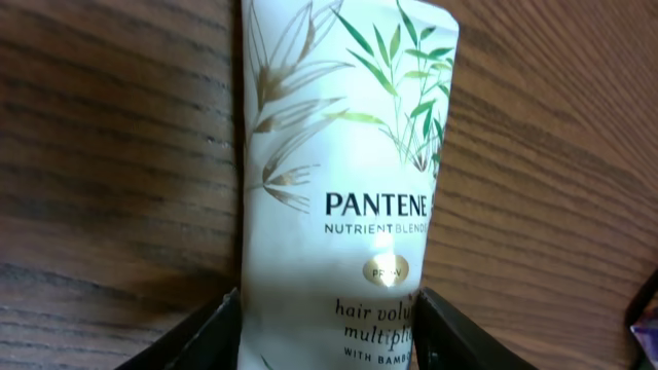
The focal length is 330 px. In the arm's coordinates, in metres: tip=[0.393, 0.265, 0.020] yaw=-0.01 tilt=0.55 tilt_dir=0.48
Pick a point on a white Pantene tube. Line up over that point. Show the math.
White Pantene tube: pixel (351, 58)
Where the gripper would land: (325, 305)
Offset right in the picture: about 0.002 m
Offset up in the picture: about 0.066 m
Picture right, in the arm's axes = (cos(yaw), sin(yaw)) = (cos(-0.01), sin(-0.01)) = (1.000, -0.010)
Picture up, in the arm's axes = (-sin(yaw), cos(yaw)) = (0.010, 1.000)
Move = offset right * picture right + offset up * picture up = 0.002 * (1.000, -0.010) + 0.066 * (0.010, 1.000) = (0.003, 0.066) m
New position = tip + move = (0.393, 0.265) + (0.003, 0.066) = (0.396, 0.331) m
Length of the move = sqrt(0.003^2 + 0.066^2) = 0.066 m
Lined up to begin with (within 0.02 m)? 0.066 >= 0.02, so no
